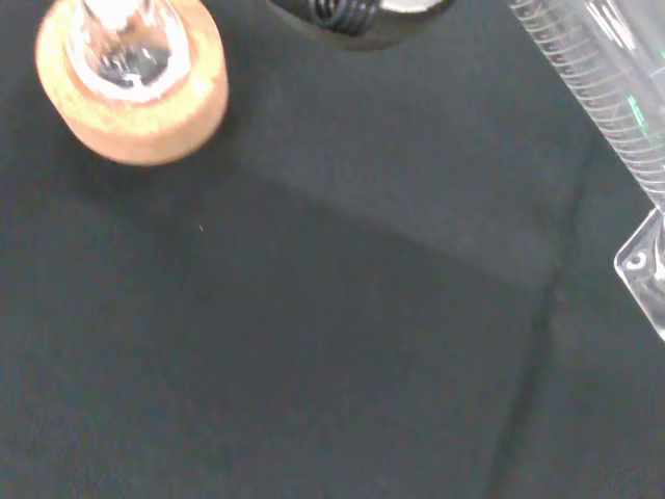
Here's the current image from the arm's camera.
- How far away from the viewer does the spot at pixel 342,339 sit? Use millimeters.
- I'd estimate 289 millimeters.
- How far away from the viewer does the spot at pixel 292,274 sit? Use millimeters.
- I'd estimate 295 millimeters.
- How far away from the viewer does the spot at pixel 556,277 sit? Use millimeters.
- I'd estimate 307 millimeters.
- How far away from the viewer does the spot at pixel 48,455 sit? Use millimeters.
- I'd estimate 265 millimeters.
- How far away from the viewer does the spot at pixel 498,27 sit? Use millimeters.
- I'd estimate 339 millimeters.
- How far away from the viewer does the spot at pixel 520,441 sit? Use millimeters.
- I'd estimate 286 millimeters.
